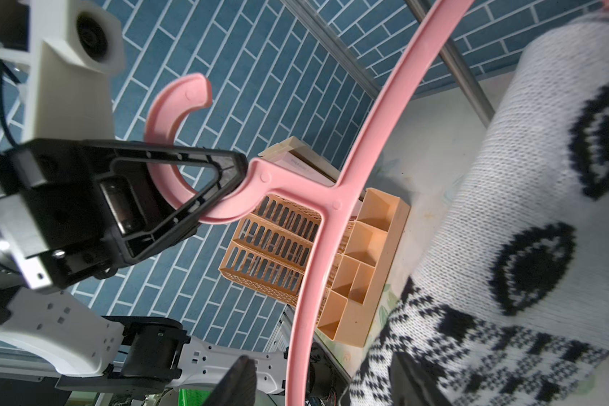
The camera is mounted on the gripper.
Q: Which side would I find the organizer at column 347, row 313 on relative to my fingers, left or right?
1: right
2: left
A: 1
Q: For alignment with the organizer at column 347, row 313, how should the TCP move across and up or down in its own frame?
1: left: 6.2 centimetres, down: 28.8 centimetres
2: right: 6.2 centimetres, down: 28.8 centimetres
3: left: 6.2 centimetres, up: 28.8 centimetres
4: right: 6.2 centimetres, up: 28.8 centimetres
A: 2
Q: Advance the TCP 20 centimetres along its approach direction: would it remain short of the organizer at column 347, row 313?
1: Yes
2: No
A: 1
